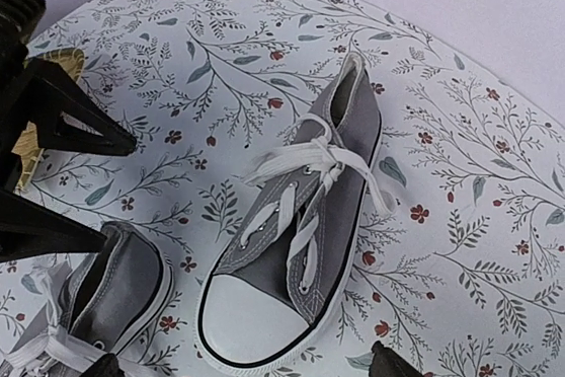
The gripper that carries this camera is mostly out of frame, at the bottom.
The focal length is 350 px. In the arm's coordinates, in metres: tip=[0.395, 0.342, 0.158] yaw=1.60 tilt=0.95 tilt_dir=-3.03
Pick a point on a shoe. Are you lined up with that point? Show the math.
Shoe: at (271, 293)
Going straight down, the gripper lands at: (270, 370)
Gap right in the picture ≈ 0.003 m
Gap up in the picture ≈ 0.048 m
Picture right, in the arm's axes = (cos(yaw), sin(yaw)) = (cos(1.60), sin(1.60)) = (-0.029, 1.000)
Picture up, in the arm's axes = (-sin(yaw), cos(yaw)) = (-1.000, -0.029)
Move = gap right · picture right + gap up · picture up = 0.003 · (-0.029, 1.000) + 0.048 · (-1.000, -0.029) = (-0.048, 0.002) m
New position = tip + move = (0.395, 0.342) + (-0.048, 0.002) = (0.347, 0.344) m
Distance to move = √((-0.048)² + 0.002²) = 0.048 m
Lined up (within 0.02 m)? 0.048 ≥ 0.02, so no
